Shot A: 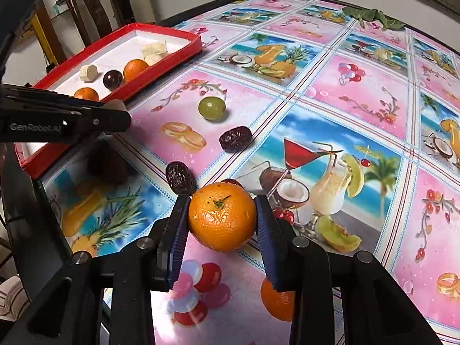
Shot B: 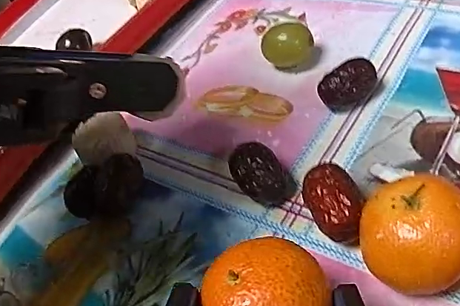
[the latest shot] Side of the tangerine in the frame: right.
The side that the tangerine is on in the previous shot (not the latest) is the left.
